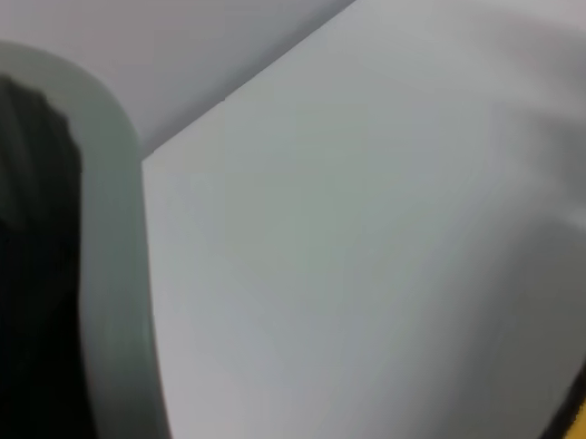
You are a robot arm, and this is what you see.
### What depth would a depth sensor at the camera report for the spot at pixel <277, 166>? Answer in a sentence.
The camera sees the spot at pixel <277, 166> at a depth of 0.404 m.

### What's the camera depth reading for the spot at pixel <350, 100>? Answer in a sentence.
Along the camera's viewing axis, the spot at pixel <350, 100> is 0.447 m out.

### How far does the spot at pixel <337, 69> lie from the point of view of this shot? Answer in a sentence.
The distance between the lens and the spot at pixel <337, 69> is 0.471 m.

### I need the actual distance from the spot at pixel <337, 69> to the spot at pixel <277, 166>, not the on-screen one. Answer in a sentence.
The spot at pixel <277, 166> lies at a distance from the spot at pixel <337, 69> of about 0.106 m.

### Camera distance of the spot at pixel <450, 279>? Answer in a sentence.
The spot at pixel <450, 279> sits 0.343 m from the camera.

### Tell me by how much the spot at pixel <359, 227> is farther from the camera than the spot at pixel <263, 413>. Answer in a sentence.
Measured from the camera, the spot at pixel <359, 227> sits behind the spot at pixel <263, 413> by 0.073 m.

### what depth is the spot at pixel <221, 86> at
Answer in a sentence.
The spot at pixel <221, 86> sits 0.463 m from the camera.

